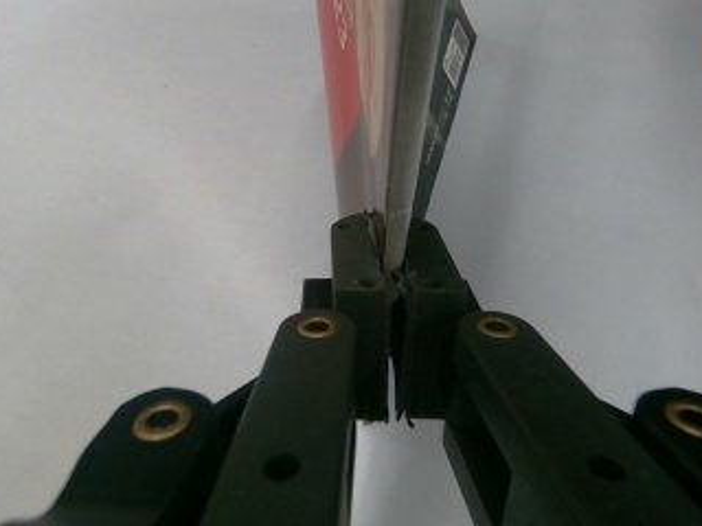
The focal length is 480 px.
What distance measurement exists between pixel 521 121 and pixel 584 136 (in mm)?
29

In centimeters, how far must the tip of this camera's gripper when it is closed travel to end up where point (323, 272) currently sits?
7.1

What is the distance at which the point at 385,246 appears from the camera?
95mm

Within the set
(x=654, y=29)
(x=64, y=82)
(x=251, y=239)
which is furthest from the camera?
(x=654, y=29)

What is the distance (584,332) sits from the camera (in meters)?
0.172

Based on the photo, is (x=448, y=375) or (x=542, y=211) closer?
(x=448, y=375)

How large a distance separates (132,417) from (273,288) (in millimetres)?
116

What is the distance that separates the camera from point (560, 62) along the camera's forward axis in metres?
0.244

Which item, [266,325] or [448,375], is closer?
[448,375]

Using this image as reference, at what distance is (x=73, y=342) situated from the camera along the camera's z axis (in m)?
0.163

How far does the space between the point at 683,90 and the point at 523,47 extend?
8.1 centimetres

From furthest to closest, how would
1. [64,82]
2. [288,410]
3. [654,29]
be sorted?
[654,29], [64,82], [288,410]

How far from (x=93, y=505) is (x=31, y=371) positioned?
5.40 inches

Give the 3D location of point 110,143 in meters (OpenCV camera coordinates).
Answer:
(-0.106, -0.053, 0.208)

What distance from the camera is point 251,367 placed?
16.2cm

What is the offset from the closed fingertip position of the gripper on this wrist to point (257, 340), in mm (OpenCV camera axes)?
(-42, 25, 55)

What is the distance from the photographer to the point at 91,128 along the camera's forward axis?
21.2cm

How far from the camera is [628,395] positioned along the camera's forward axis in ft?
0.528

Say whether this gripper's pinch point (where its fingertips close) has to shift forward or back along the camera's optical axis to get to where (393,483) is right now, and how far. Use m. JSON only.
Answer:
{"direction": "forward", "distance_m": 0.033}

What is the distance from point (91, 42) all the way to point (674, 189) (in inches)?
11.28

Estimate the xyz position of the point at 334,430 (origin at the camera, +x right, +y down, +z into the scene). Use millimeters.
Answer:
(-2, 20, 56)

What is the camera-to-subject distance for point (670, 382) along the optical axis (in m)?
0.163

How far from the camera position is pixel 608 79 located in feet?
0.781

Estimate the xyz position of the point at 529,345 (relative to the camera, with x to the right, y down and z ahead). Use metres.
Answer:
(0.027, 0.013, 0.073)

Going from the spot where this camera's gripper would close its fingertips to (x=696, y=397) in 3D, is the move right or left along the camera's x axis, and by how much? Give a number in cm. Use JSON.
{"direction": "right", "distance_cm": 3.7}

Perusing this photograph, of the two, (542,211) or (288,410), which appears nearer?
(288,410)

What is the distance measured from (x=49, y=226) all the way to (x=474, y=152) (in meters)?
0.180
